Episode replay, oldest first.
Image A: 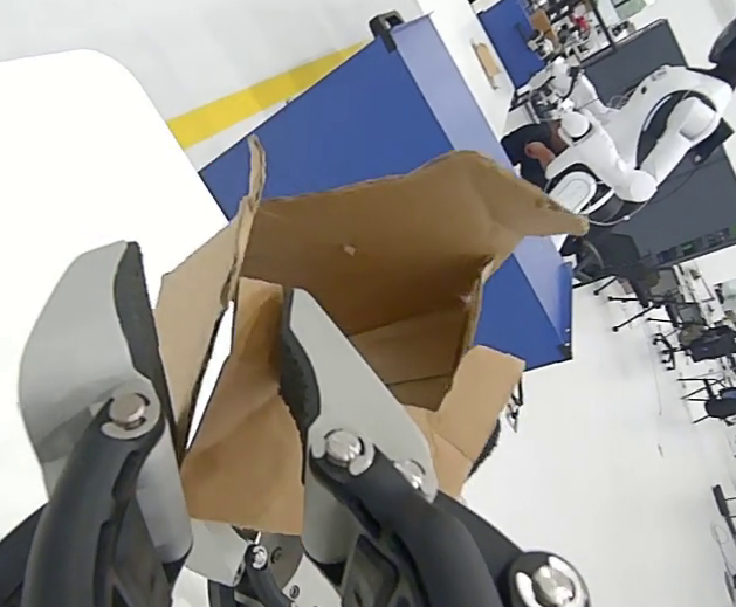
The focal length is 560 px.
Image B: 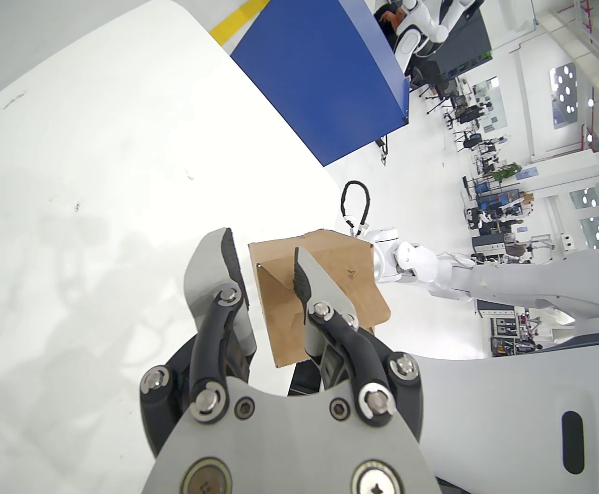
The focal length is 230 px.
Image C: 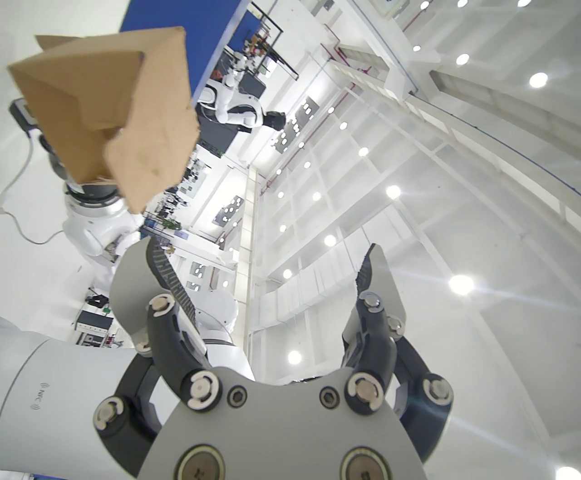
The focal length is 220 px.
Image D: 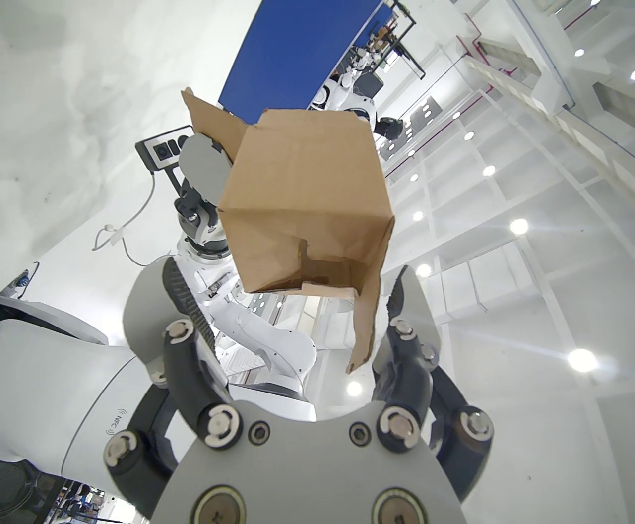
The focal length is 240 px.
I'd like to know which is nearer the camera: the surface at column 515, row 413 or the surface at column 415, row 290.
The surface at column 415, row 290
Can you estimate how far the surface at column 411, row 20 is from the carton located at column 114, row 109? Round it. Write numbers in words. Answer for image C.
Twenty-eight feet
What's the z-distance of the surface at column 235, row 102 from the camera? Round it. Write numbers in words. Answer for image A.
Six feet
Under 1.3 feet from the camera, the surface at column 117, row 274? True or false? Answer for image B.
True
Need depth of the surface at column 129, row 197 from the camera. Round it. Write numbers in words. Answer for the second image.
One foot
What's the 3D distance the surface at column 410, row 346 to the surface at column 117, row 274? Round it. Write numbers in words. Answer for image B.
Ten feet
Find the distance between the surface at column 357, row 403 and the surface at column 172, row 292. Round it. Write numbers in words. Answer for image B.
One foot
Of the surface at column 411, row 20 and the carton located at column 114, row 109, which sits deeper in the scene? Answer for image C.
The surface at column 411, row 20
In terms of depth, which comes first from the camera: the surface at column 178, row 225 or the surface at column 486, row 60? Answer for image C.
The surface at column 486, row 60
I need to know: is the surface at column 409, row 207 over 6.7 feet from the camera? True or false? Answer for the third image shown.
True
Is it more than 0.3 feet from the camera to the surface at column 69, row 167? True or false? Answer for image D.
True
